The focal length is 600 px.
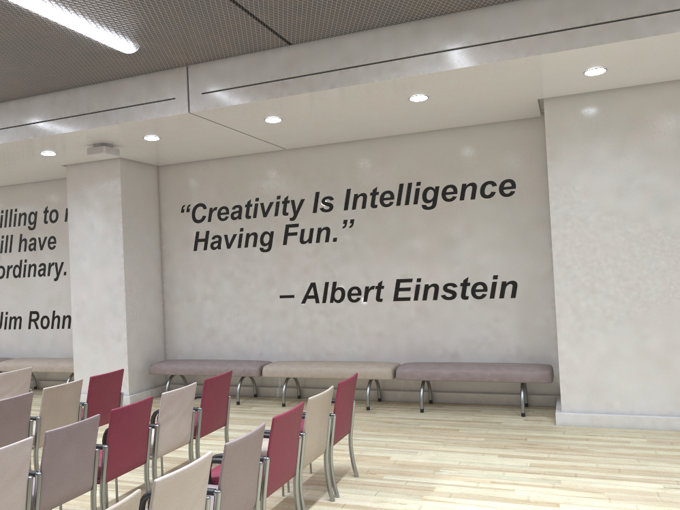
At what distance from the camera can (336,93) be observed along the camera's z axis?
594 centimetres

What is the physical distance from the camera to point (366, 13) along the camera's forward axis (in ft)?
17.4

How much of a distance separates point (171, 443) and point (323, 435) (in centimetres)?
126

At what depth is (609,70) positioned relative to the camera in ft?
18.5

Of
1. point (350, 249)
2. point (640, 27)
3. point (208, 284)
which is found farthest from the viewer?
point (208, 284)

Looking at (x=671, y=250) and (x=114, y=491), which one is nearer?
(x=114, y=491)

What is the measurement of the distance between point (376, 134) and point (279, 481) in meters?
5.09

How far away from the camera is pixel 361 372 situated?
24.9 feet

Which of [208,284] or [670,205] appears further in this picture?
[208,284]

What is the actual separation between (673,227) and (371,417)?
386 cm

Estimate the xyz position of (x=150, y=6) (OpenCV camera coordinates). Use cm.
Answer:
(-155, -204, 493)

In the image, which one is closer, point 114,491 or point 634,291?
point 114,491

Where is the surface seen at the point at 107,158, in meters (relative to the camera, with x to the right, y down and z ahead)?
(-3.32, -1.37, 8.59)

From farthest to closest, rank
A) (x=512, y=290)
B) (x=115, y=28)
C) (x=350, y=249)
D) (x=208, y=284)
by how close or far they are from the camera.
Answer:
(x=208, y=284)
(x=350, y=249)
(x=512, y=290)
(x=115, y=28)

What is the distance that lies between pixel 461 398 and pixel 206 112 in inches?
182

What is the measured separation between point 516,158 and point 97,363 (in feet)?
21.1

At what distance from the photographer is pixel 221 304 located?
8973mm

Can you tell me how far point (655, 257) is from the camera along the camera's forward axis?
616cm

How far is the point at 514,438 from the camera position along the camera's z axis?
6.06 meters

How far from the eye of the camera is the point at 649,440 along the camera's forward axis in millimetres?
5783

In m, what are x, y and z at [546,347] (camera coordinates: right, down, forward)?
(2.51, 1.12, 7.34)

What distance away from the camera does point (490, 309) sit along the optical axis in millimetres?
7578

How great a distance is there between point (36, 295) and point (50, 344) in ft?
2.84
